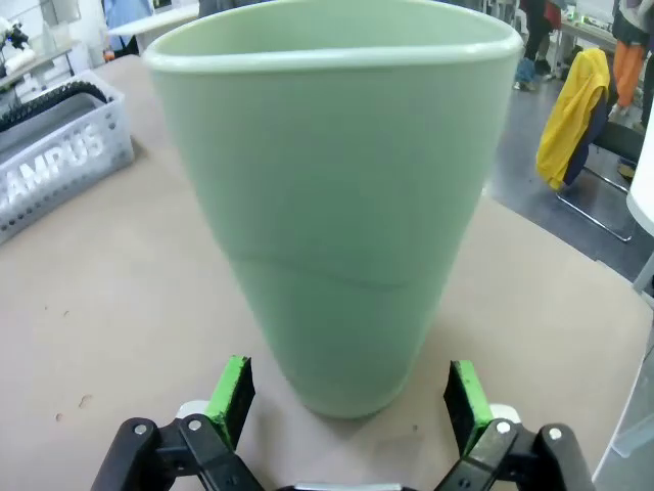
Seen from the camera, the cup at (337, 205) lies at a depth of 2.7 inches.
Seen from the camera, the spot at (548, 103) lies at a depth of 110.8 inches.
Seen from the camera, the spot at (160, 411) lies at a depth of 6.6 inches.
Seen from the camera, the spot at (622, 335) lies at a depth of 7.0 inches.
